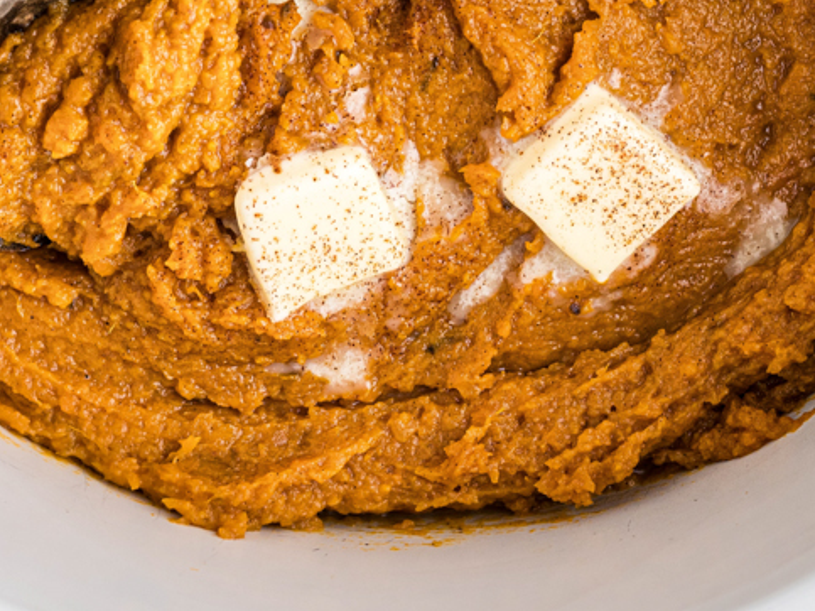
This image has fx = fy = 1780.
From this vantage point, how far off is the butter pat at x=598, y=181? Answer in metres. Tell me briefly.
Close to 0.370 m.
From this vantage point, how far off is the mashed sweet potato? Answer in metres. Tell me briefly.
Close to 0.383 m.
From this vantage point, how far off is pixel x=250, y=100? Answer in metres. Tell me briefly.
Close to 0.373 m.
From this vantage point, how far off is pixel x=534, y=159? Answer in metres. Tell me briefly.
Close to 0.374 m.
